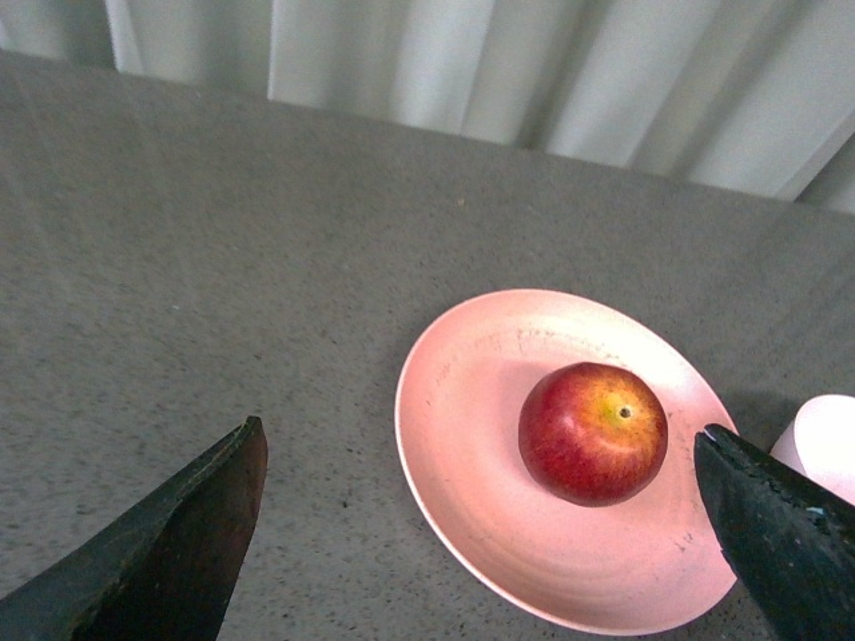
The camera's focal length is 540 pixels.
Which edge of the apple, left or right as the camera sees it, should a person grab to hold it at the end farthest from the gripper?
right
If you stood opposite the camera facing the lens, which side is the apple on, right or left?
left
